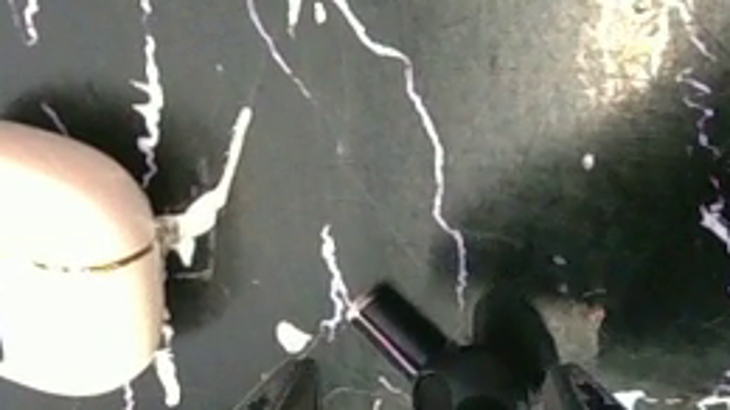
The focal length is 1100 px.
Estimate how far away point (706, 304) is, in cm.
14.6
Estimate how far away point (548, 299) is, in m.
0.157
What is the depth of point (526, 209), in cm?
15.3
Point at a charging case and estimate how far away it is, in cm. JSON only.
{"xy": [23, 237], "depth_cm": 17.2}
